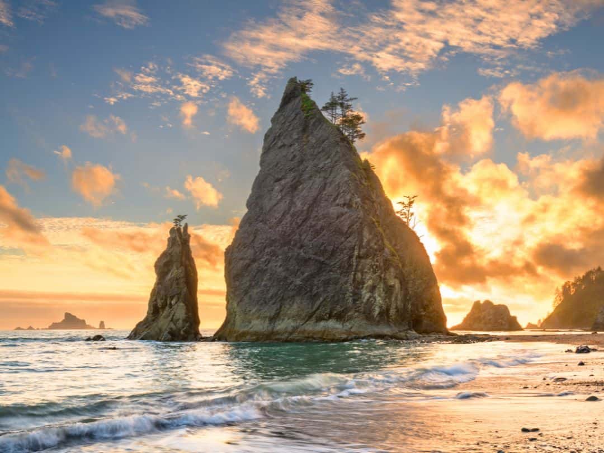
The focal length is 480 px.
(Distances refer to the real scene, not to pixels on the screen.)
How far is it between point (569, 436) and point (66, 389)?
17.8 metres

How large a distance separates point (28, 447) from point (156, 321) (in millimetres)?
72216

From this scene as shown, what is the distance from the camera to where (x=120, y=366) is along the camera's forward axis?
31.3 meters

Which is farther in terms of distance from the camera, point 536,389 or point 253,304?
point 253,304

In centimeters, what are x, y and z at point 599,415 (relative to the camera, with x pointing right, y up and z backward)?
(665, -423, -1079)

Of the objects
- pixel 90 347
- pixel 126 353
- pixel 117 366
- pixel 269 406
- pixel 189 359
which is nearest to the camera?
pixel 269 406

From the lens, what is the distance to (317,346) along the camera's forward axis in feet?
183

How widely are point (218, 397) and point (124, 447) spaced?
5980 mm

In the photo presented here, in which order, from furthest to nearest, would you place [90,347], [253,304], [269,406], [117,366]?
[253,304]
[90,347]
[117,366]
[269,406]

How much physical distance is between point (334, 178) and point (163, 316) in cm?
3535

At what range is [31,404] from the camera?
15180 millimetres

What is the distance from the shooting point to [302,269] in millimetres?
73188

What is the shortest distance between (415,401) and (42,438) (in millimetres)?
10700

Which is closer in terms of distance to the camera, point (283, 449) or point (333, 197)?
point (283, 449)

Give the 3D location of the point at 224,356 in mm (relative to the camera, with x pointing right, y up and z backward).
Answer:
(-6378, -10707, -39781)

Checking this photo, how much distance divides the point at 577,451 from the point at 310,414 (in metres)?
7.35

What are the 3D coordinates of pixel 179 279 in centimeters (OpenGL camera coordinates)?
(-1961, -844, -7719)

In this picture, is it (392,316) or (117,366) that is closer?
(117,366)

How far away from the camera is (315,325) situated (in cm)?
6875

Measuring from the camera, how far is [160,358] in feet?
126

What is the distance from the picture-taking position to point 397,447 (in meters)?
9.04

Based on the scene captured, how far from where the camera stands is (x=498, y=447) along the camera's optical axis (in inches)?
333

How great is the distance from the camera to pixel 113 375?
24953mm
